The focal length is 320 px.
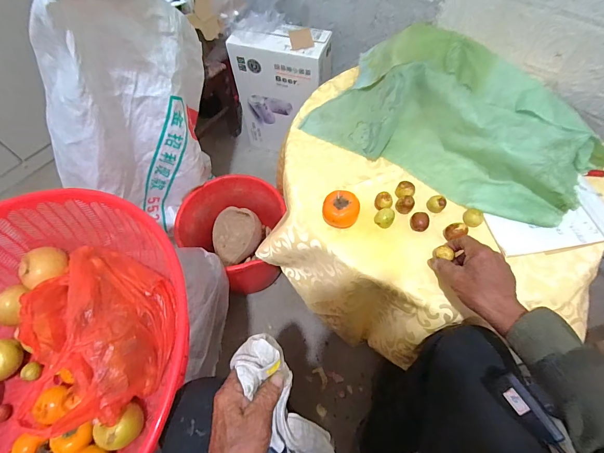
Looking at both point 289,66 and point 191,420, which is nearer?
point 191,420

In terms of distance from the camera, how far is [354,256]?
522 millimetres

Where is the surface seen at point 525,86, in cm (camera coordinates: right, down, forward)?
(40.2, -25.2, 58.5)

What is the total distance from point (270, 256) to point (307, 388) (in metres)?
0.39

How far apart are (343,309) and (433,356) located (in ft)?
0.58

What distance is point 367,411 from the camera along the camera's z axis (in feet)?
2.59

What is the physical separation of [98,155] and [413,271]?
1.970 feet

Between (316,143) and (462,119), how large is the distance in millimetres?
261

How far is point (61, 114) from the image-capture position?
573 millimetres

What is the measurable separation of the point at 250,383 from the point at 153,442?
0.455 ft

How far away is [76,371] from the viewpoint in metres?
0.49

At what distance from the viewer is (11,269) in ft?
2.04

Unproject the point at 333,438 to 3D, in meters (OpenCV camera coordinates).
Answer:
(0.077, 0.512, 0.783)

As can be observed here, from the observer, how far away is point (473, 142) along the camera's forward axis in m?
0.56

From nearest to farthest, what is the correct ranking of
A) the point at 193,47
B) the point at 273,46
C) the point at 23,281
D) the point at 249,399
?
the point at 249,399
the point at 23,281
the point at 193,47
the point at 273,46

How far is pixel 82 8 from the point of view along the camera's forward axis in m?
0.44

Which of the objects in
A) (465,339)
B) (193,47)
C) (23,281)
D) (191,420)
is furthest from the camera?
(193,47)

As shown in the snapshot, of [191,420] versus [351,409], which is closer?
[191,420]

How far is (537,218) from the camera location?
1.695 ft

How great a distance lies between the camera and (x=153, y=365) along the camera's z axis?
0.53 meters

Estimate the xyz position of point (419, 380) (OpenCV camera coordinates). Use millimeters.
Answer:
(166, 216, 457)

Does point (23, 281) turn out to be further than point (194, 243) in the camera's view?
No

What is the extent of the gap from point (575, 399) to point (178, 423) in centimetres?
42.1
